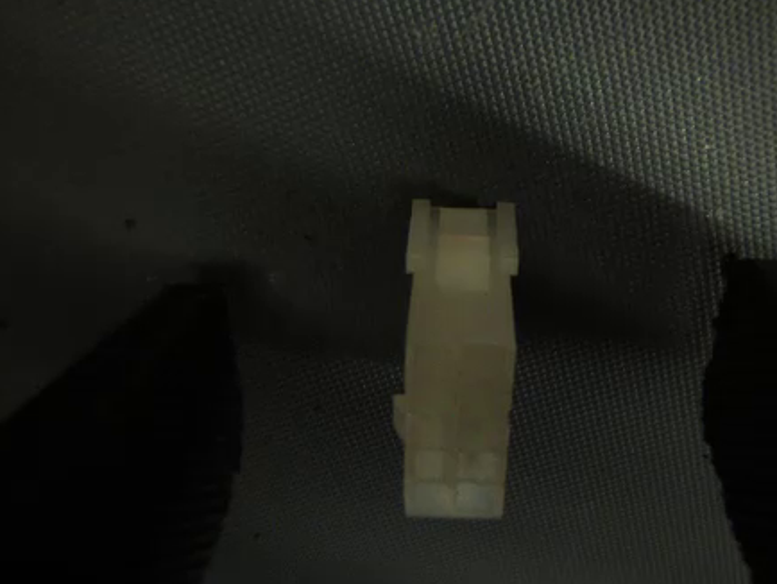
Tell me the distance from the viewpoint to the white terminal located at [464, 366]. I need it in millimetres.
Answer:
99 mm, roughly.
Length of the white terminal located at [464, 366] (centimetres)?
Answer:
3.1 cm or so.
